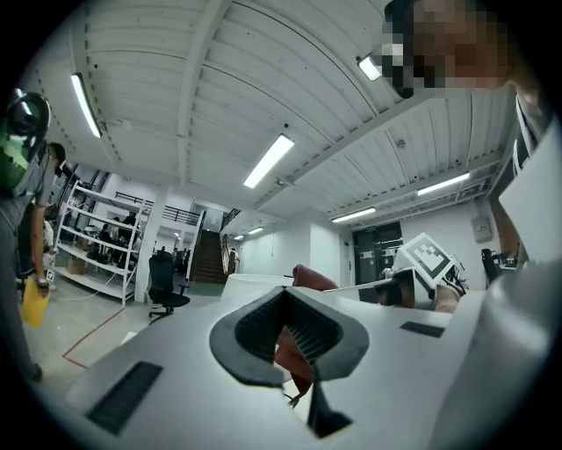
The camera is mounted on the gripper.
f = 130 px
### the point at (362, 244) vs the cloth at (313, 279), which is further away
the point at (362, 244)

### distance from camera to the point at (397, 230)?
around 3.63 meters

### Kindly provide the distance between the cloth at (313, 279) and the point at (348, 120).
around 2.04 meters

